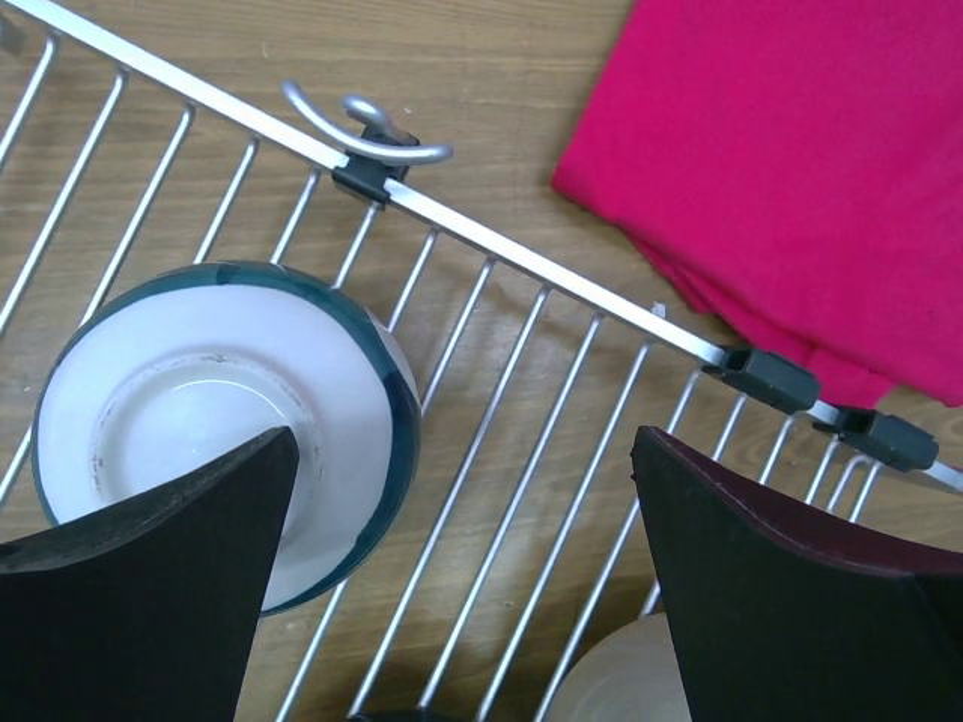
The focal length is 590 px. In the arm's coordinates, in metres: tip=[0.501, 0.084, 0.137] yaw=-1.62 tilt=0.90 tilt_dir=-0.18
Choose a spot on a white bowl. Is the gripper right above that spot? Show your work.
White bowl: at (212, 354)
Where the gripper would land: (429, 413)
Error right in the picture ≈ -0.062 m
Error up in the picture ≈ 0.023 m
Picture right, in the arm's axes = (cos(yaw), sin(yaw)) = (cos(-1.62), sin(-1.62)) = (-0.049, -0.999)
Picture up, in the arm's axes = (-sin(yaw), cos(yaw)) = (0.999, -0.049)
Move = error right * picture right + error up * picture up = -0.062 * (-0.049, -0.999) + 0.023 * (0.999, -0.049) = (0.026, 0.061) m
Target = tip + move = (0.501, 0.084) + (0.026, 0.061) = (0.527, 0.145) m
Distance to move = sqrt(0.026^2 + 0.061^2) = 0.066 m
Lined up (within 0.02 m)? 0.066 >= 0.02, so no
